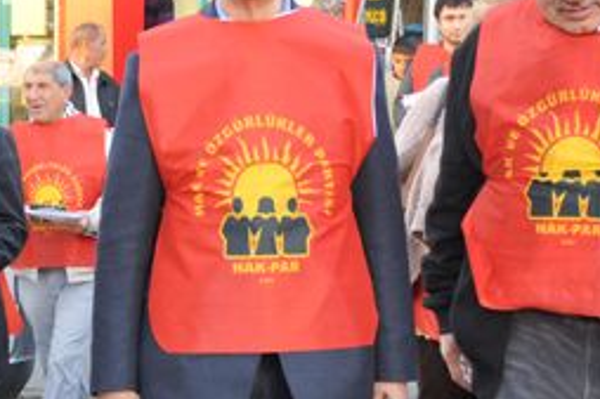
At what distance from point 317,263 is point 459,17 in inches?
146

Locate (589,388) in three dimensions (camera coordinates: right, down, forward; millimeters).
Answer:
(653, 428, 3500)

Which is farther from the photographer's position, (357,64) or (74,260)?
(74,260)

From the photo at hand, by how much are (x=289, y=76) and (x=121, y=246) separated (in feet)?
1.78

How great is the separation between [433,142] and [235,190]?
1.56 metres

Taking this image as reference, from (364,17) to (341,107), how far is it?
12.0 meters

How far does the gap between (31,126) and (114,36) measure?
15.3 ft

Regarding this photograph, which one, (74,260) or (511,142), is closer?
(511,142)

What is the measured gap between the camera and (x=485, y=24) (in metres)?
3.65

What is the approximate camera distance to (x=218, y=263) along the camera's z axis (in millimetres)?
3420

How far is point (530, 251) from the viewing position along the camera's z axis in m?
3.50

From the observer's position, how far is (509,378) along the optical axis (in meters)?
3.58

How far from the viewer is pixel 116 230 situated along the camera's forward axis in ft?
11.3

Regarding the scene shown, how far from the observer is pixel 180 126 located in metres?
3.41

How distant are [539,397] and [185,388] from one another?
32.1 inches

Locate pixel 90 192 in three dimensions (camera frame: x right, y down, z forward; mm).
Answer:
(-964, -33, 6959)

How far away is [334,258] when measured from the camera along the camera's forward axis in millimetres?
3473

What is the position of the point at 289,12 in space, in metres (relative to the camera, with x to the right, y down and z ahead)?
(-0.03, -0.44, 3.55)

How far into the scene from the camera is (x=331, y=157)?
11.3 ft

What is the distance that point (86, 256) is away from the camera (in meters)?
6.87

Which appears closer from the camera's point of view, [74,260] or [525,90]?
[525,90]
